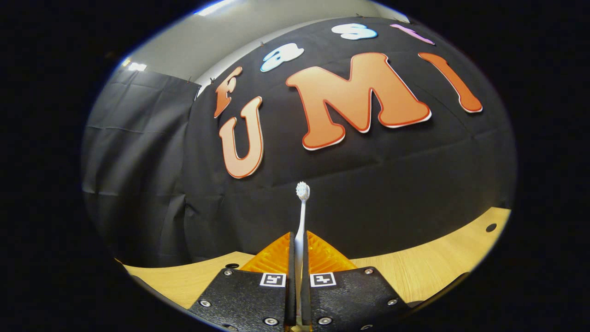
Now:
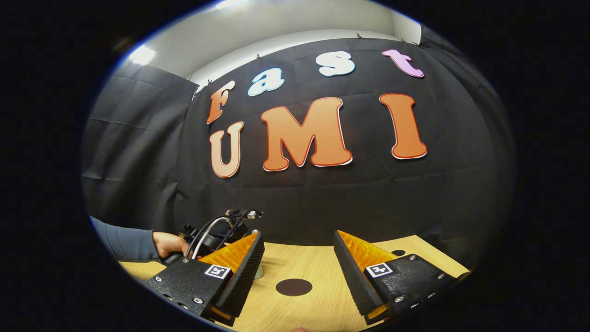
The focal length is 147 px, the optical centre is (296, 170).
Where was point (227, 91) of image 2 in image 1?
[235, 78]
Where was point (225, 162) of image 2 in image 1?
[242, 155]
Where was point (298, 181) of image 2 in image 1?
[364, 157]
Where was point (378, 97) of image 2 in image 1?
[416, 54]
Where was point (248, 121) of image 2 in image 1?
[267, 94]
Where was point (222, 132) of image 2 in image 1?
[234, 118]
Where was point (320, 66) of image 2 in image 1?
[339, 34]
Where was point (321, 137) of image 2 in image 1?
[381, 89]
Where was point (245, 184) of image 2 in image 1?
[276, 180]
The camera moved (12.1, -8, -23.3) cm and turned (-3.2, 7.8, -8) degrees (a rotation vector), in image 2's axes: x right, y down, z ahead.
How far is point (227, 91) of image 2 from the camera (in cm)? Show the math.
Same point in image 1: (235, 78)
Lens distortion: too large to triangulate
Depth ≈ 80.0 cm
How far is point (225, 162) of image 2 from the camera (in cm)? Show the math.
Same point in image 1: (242, 155)
Lens distortion: too large to triangulate
Depth ≈ 73.2 cm
